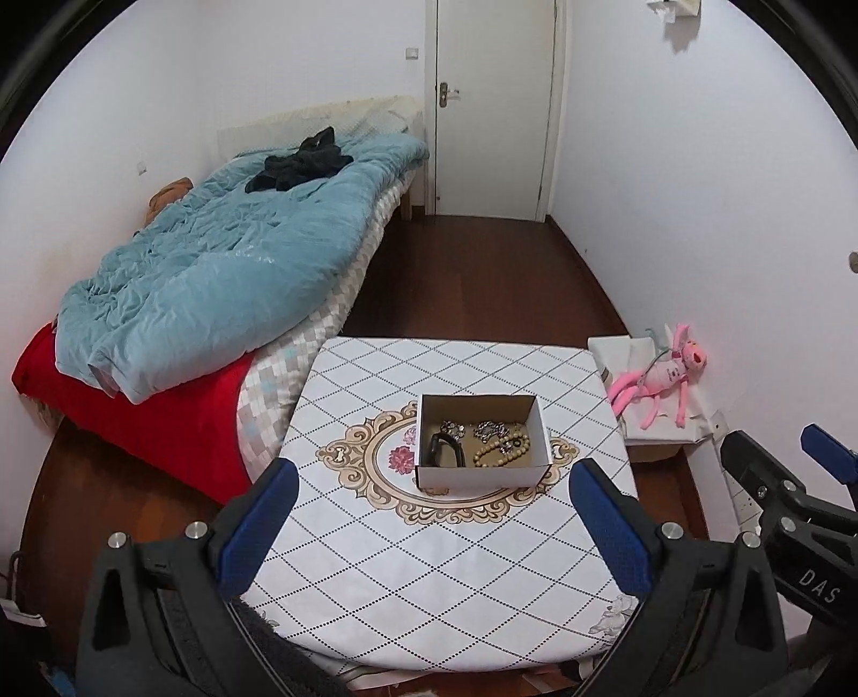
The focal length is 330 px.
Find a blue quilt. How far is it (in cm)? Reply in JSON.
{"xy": [230, 267], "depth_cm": 55.7}
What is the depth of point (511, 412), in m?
0.507
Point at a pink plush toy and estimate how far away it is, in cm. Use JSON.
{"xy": [686, 361], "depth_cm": 78.8}
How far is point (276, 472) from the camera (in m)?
0.093
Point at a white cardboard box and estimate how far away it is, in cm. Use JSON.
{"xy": [466, 410], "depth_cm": 50.6}
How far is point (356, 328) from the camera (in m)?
1.398
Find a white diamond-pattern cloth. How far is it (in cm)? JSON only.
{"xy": [516, 591], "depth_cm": 34.0}
